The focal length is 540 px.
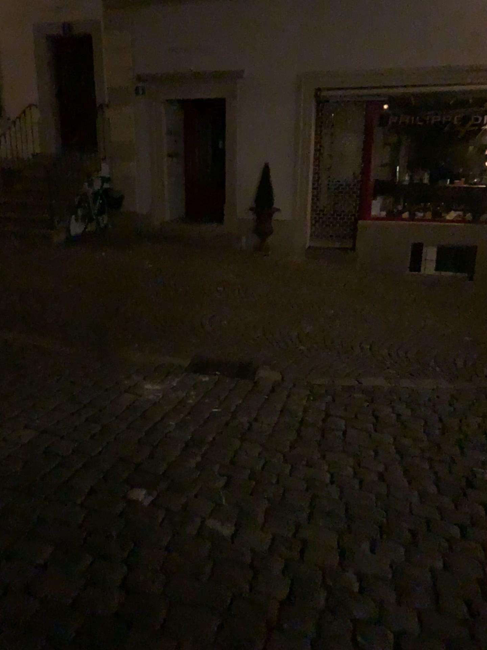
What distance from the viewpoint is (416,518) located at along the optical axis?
2.44 m

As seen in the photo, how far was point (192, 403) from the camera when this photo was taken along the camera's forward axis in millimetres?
3535

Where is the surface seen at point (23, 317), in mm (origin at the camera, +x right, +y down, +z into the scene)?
(-2030, -4, 4996)

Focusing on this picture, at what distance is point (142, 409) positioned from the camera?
3357 mm

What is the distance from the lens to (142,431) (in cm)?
305

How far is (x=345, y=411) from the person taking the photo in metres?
3.64

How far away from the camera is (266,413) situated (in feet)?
11.5

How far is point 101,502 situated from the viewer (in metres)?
2.32

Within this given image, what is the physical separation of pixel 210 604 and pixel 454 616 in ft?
2.75

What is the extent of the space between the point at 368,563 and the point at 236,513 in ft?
1.92

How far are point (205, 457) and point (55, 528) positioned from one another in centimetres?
90

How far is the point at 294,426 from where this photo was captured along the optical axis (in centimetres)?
334

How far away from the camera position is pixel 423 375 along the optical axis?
4.50 meters

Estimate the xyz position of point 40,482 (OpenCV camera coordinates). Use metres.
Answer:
(-0.90, 0.74, 2.42)

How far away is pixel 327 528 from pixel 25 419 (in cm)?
177

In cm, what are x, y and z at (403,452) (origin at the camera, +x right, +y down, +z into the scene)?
(92, 77, 310)

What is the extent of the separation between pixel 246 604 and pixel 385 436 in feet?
5.58

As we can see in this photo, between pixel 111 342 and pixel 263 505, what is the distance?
2.51 meters
